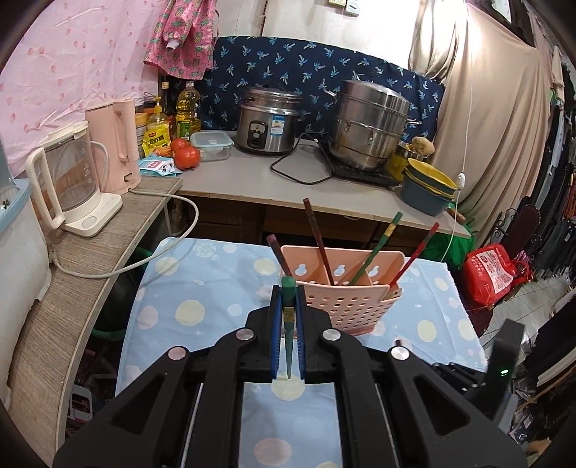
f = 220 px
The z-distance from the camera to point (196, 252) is 43.6 cm.
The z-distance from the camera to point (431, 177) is 61.3 cm.
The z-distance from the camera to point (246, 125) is 74.2 cm.
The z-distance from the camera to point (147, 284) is 35.1 cm.
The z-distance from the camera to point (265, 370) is 6.5 cm.
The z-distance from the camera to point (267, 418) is 22.1 cm.
